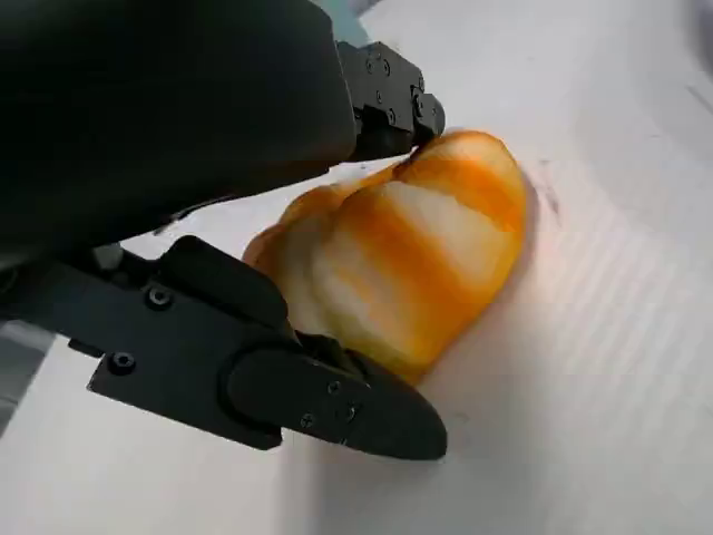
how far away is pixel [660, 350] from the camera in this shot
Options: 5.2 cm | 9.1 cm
9.1 cm
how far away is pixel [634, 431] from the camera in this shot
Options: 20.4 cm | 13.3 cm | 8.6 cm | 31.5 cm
8.6 cm
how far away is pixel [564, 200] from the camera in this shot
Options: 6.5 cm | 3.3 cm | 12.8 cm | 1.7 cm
12.8 cm
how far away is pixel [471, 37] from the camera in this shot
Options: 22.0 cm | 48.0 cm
22.0 cm
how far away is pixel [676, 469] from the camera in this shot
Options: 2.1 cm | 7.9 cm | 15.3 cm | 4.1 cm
7.9 cm
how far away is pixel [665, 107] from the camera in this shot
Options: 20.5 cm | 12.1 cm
12.1 cm
